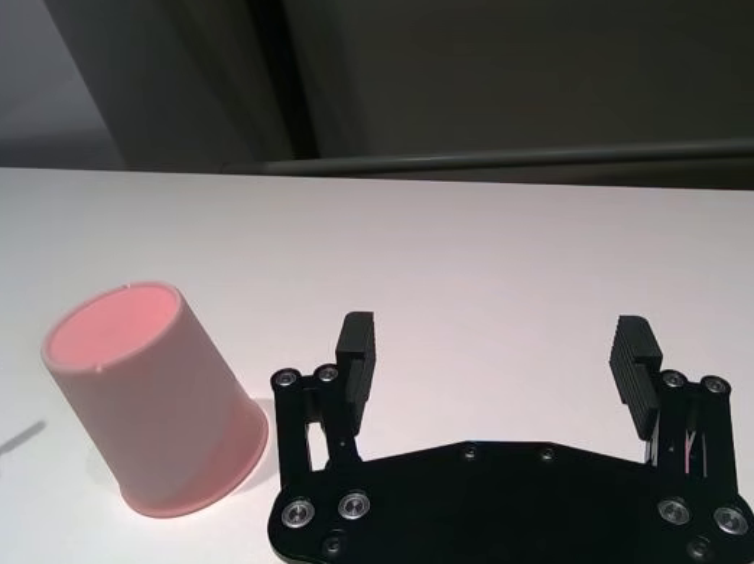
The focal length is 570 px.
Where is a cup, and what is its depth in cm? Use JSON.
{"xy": [152, 400], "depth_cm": 20.9}
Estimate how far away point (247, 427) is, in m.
0.255
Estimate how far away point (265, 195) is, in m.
0.476
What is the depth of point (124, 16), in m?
0.635
